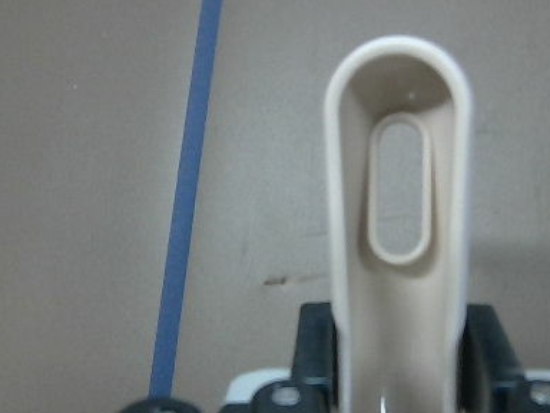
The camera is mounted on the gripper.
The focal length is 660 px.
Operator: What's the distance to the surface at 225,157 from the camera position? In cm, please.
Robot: Looks like 29.5 cm.
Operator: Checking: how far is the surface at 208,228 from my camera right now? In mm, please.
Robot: 292 mm.
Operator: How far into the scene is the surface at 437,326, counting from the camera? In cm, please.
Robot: Maybe 15.0 cm.
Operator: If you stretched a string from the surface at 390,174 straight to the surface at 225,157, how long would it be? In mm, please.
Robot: Straight line: 74 mm.
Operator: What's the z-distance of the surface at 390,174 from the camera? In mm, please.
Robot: Its depth is about 271 mm.
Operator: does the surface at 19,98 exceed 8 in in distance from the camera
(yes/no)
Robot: yes
